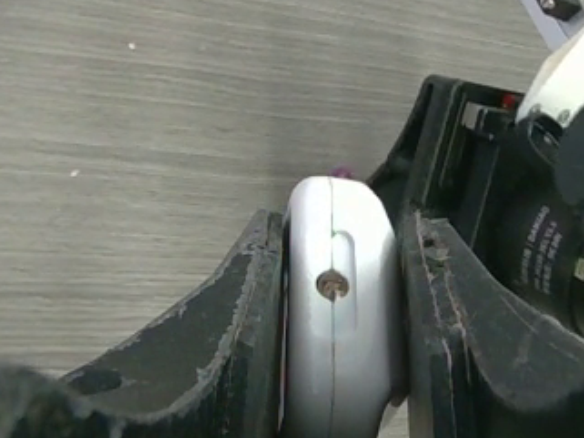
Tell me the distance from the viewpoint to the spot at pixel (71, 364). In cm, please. 35.4 centimeters.
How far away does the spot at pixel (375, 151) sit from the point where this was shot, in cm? 43.7 centimeters.
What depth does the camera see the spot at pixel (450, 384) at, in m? 0.084 meters.
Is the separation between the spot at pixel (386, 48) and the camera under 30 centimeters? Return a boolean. False
